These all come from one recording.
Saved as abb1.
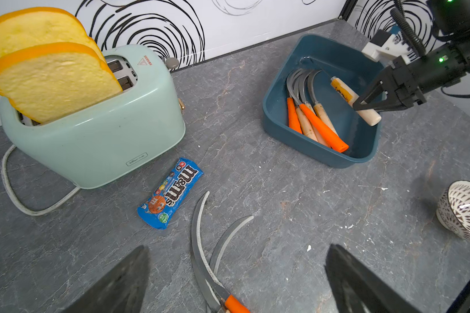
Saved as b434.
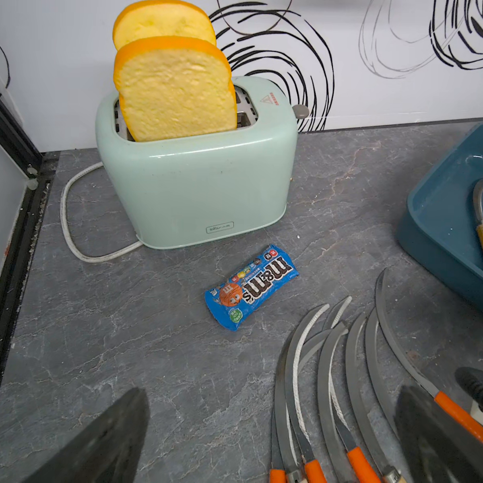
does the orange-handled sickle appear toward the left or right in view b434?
right
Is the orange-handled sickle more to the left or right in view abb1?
right
